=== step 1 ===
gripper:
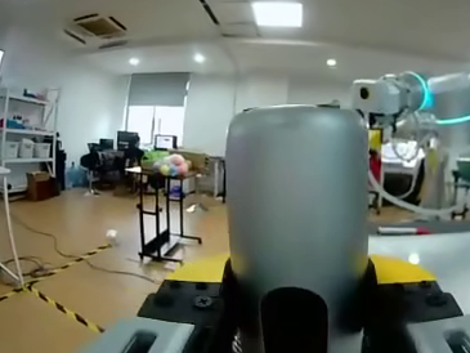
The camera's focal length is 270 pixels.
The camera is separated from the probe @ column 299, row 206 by 0.08 metres.
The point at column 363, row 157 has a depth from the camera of 0.08 metres.
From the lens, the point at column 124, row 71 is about 5.22 metres away.
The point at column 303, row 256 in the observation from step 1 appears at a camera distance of 0.08 metres.
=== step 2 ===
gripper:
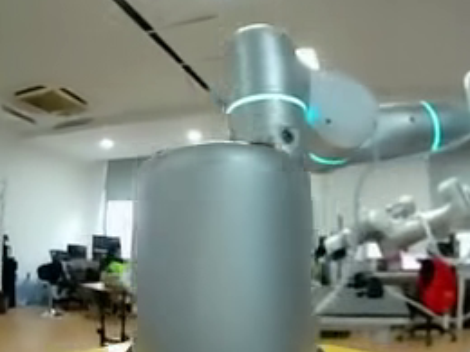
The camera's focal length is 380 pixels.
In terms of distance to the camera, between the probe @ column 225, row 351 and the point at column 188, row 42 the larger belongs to the point at column 188, row 42.
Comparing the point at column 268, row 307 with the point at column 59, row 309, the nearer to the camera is the point at column 268, row 307.
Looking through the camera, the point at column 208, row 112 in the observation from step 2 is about 4.45 metres away.
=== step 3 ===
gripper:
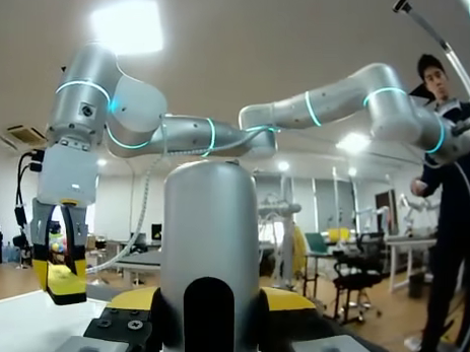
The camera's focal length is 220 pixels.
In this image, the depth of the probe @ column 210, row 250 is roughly 0.08 metres.
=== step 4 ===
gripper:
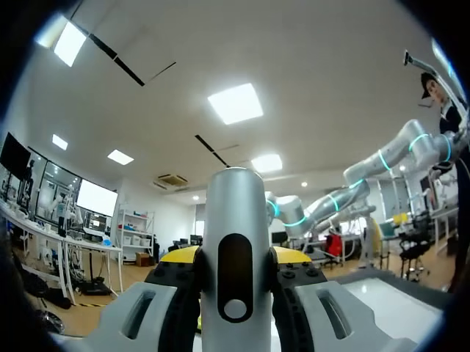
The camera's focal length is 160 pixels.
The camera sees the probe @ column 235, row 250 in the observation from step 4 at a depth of 0.08 metres.
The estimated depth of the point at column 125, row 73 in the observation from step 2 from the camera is 3.48 metres.
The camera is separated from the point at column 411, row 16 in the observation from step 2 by 2.45 metres.
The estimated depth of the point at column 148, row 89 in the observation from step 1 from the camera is 5.23 metres.
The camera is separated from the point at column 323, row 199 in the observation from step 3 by 5.15 metres.
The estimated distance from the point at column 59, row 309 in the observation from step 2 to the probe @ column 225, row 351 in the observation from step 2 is 5.41 metres.
